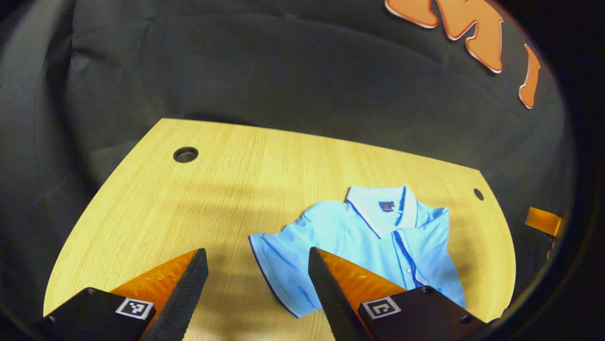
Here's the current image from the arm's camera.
> Of the point at x=363, y=261 and the point at x=140, y=110, which is a longer way from the camera?
The point at x=140, y=110.
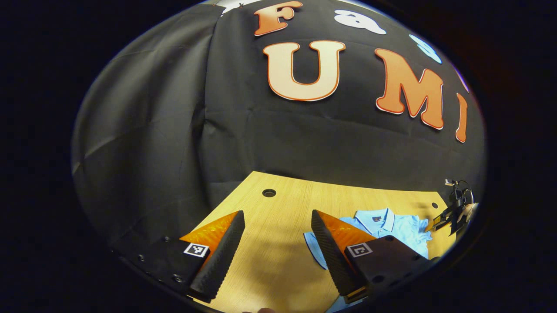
> Of the point at x=333, y=201 and the point at x=257, y=121, which is a longer way from the camera?
The point at x=257, y=121.
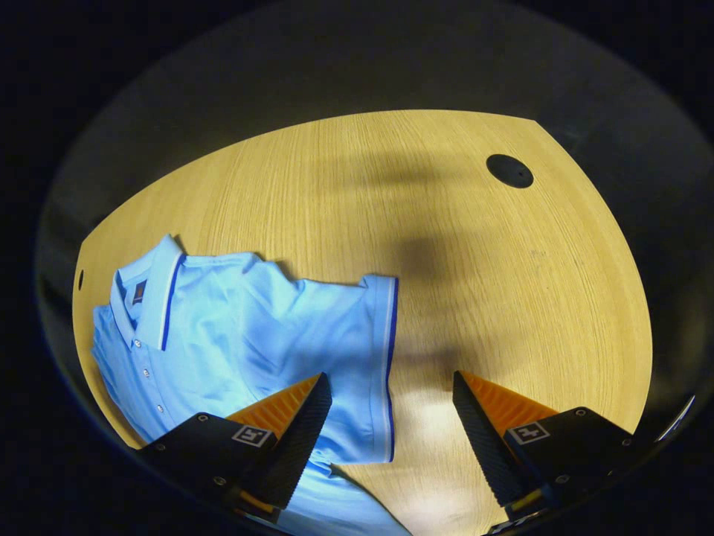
> Of the point at x=251, y=183 and the point at x=195, y=270, which is a longer way from the camera?
The point at x=251, y=183.
